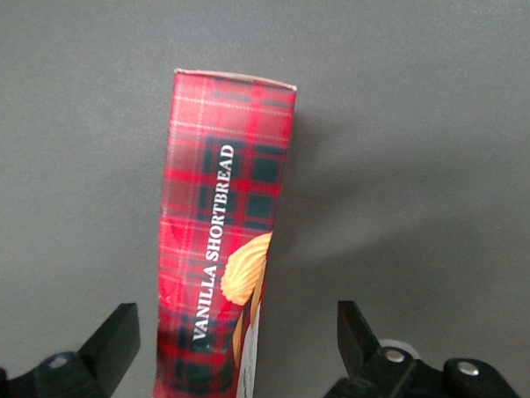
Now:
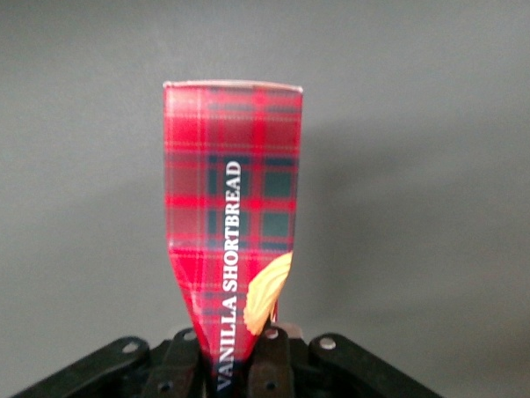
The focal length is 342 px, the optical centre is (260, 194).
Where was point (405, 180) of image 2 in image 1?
[470, 176]
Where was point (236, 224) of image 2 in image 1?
moved
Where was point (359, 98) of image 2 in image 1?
[383, 35]
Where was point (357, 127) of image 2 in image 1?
[383, 86]
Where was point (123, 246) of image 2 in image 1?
[2, 306]
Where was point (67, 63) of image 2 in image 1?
out of view
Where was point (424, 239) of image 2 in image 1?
[508, 277]
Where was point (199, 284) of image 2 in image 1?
moved
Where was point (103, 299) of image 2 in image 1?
out of view
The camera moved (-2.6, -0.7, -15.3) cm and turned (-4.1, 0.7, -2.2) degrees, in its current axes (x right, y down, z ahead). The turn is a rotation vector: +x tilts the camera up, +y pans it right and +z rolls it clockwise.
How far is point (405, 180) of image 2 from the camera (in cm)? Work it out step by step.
In image 1: (470, 176)
Lens distortion: small
Corrected for the turn = (470, 176) rotated by (4.1, -0.7, 2.2) degrees = (466, 160)
Parallax in x = 466 - 405 = 61 px
Pixels from centre = 466 - 260 = 206 px
Depth = (focal length * move right - pixels from centre * move ahead) / parallax = (342 * (-2.6) - 206 * (-15.3)) / 61 = (-889.2 - (-3151.8)) / 61 = 2262.6 / 61 = 37.1 cm
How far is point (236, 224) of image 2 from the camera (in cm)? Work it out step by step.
In image 1: it moved, so can't triangulate
Estimated depth ≈ 10.0 cm
